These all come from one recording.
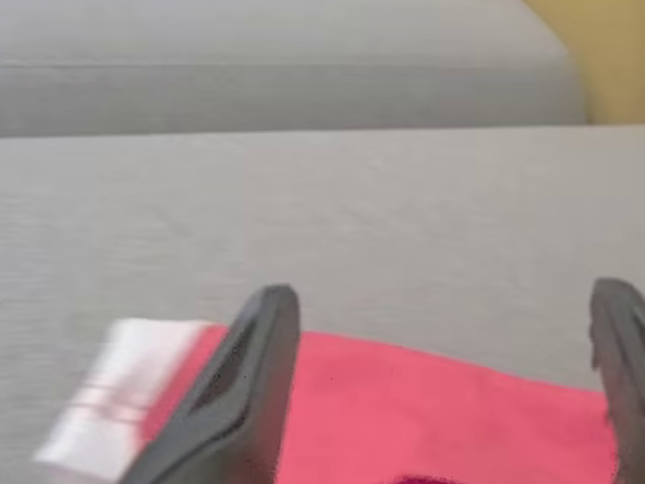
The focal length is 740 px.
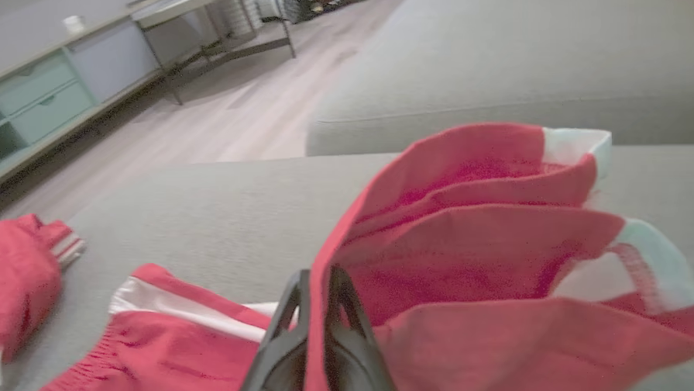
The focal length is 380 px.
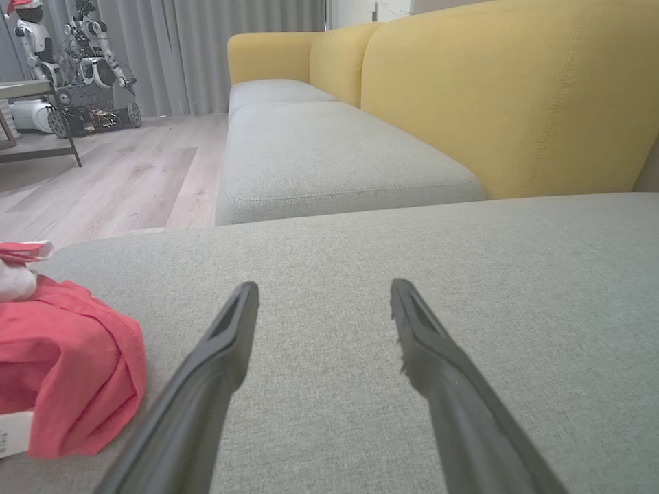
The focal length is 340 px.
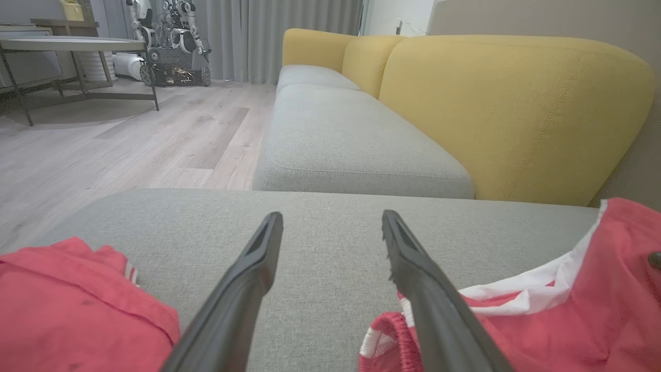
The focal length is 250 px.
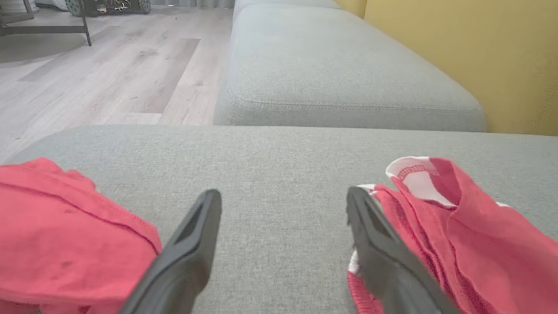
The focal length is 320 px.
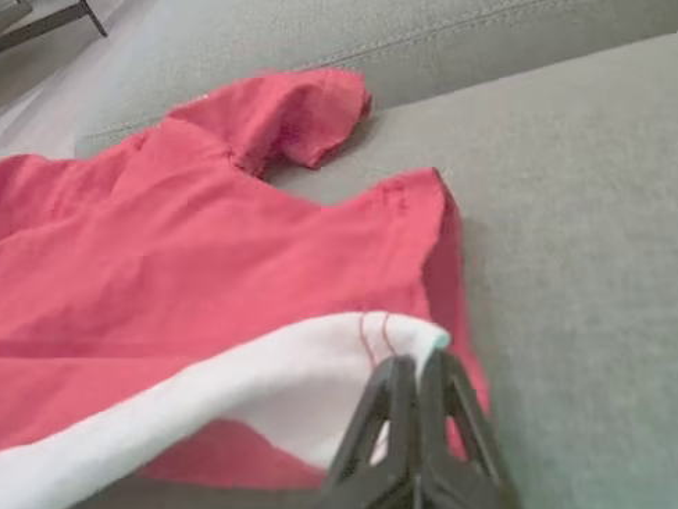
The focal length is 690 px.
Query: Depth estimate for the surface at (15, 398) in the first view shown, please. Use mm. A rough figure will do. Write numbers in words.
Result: Two hundred twenty-four millimetres
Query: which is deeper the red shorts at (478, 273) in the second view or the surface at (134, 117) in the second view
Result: The surface at (134, 117) in the second view
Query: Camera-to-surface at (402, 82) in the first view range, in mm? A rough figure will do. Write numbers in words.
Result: Five hundred sixty-seven millimetres
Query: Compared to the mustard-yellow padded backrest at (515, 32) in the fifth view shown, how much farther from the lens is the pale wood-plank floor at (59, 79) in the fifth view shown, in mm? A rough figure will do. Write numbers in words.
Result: Eight hundred forty-eight millimetres
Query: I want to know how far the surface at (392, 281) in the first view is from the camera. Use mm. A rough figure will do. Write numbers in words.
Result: Two hundred seventy-seven millimetres
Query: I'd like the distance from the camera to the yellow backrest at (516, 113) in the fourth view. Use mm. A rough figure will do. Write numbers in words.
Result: Five hundred ninety millimetres
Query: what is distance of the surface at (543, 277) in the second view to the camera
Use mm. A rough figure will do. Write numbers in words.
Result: One hundred thirty-five millimetres
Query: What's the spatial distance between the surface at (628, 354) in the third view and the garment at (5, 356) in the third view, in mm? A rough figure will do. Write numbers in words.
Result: Three hundred eighty-one millimetres
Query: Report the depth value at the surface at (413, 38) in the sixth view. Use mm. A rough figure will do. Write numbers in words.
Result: Four hundred seventy-seven millimetres
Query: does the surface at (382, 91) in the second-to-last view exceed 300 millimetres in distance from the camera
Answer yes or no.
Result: Yes
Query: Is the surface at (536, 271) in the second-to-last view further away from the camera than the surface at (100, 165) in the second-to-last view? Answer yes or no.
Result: No
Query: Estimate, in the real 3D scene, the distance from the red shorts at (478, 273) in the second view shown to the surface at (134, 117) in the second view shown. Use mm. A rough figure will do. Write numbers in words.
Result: Two thousand six hundred sixteen millimetres
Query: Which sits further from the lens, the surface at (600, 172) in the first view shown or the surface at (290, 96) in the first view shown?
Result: The surface at (290, 96) in the first view shown
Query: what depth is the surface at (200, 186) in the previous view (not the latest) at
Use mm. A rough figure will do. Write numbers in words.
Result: Three hundred one millimetres
